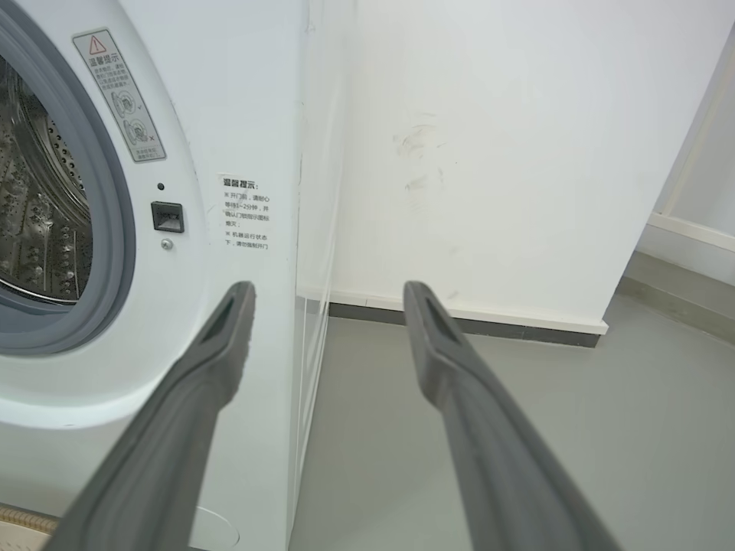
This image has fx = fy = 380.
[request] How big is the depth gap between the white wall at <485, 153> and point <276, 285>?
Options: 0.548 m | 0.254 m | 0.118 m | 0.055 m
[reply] 0.548 m
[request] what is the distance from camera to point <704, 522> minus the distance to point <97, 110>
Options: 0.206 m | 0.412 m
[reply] 0.412 m
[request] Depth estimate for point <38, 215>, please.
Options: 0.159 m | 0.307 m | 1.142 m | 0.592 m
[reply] 0.592 m
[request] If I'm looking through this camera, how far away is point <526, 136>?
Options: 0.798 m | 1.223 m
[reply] 0.798 m
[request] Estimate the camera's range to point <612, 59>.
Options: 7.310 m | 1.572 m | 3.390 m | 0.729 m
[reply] 0.729 m
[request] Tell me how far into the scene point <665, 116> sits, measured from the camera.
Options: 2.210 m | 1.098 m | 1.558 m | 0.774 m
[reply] 0.774 m
